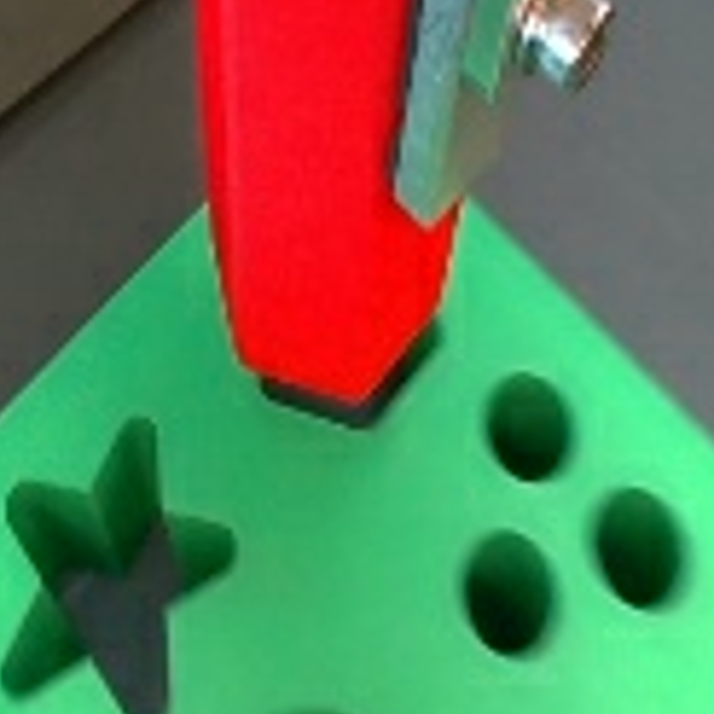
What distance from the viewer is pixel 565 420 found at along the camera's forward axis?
0.232 m

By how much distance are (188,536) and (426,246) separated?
0.085m

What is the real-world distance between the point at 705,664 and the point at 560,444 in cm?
5.0

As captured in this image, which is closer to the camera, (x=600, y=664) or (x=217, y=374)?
(x=600, y=664)

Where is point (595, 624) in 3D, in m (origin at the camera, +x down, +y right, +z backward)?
(0.043, 0.051, -0.211)

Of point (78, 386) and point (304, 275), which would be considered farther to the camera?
point (78, 386)

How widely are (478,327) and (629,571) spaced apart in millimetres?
60

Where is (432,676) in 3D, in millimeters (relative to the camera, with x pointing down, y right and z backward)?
(51, 16, -205)

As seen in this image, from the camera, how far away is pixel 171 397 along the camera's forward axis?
8.88 inches

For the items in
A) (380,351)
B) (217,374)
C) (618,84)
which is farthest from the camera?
(618,84)

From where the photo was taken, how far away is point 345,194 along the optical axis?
0.150 meters

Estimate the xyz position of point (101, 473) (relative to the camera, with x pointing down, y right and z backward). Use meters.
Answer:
(0.021, -0.062, -0.219)

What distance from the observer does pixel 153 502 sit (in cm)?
25.2

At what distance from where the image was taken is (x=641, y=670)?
207 mm

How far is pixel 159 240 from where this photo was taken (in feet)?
0.982

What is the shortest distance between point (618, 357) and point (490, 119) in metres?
0.108

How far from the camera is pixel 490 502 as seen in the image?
220 mm

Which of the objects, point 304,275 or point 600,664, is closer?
point 304,275

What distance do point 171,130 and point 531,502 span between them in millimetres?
166

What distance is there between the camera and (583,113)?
32.6 centimetres

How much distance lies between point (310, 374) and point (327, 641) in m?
0.048

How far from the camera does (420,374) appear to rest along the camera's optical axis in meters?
0.231

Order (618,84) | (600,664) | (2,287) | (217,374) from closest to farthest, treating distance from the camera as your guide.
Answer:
1. (600,664)
2. (217,374)
3. (2,287)
4. (618,84)
